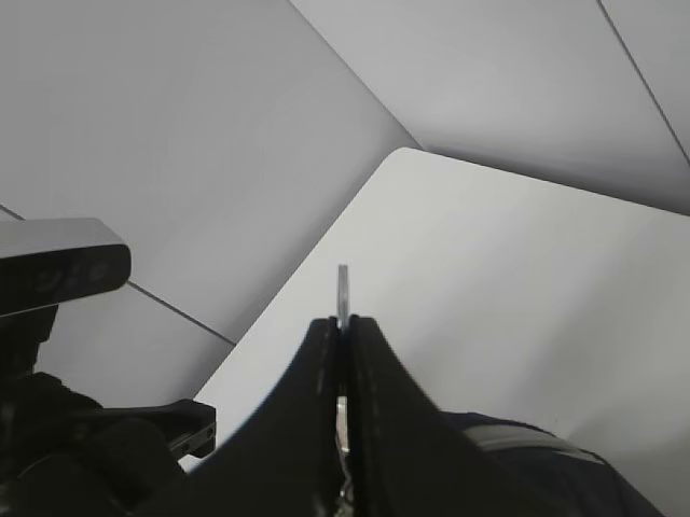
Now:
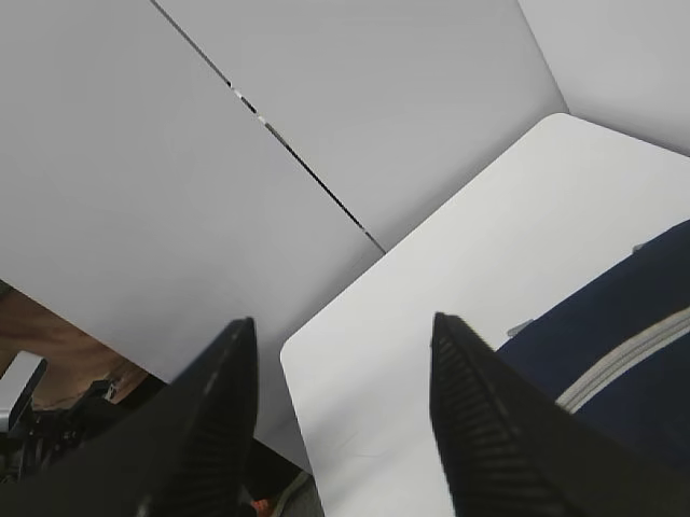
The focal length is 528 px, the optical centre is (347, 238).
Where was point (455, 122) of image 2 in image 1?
[281, 178]
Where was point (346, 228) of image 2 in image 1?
[178, 329]
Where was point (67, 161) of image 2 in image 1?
out of view
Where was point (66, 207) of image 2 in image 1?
out of view
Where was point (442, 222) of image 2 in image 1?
[289, 300]
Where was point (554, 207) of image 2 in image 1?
[394, 262]
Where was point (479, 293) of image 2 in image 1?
hidden
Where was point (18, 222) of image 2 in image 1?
out of view
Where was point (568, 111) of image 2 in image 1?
[416, 142]
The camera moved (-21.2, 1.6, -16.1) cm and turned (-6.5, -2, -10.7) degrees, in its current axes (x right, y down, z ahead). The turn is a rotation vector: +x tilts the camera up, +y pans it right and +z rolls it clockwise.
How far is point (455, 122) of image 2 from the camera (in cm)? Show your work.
Match in image 1: (281, 178)
Lens distortion: small
With the camera's turn undone = (281, 178) rotated by (6.5, 2, 10.7) degrees = (317, 107)
Disparity in x = 317 − 455 = -138 px
Pixels from centre = 317 − 347 = -30 px
Depth = (focal length × move right − pixels from centre × move ahead) ÷ disparity = (528 × (-21.2) − (-30) × (-16.1)) ÷ (-138) = (-11193.6 − 483) ÷ (-138) = -11676.6 ÷ (-138) = 84.6 cm
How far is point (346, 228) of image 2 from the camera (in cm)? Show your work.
Match in image 1: (178, 329)
Lens distortion: small
With the camera's turn undone = (178, 329) rotated by (6.5, 2, 10.7) degrees = (191, 238)
Disparity in x = 191 − 346 = -155 px
Pixels from centre = 191 − 347 = -156 px
Depth = (focal length × move right − pixels from centre × move ahead) ÷ disparity = (528 × (-21.2) − (-156) × (-16.1)) ÷ (-155) = (-11193.6 − 2511.6) ÷ (-155) = -13705.2 ÷ (-155) = 88.4 cm
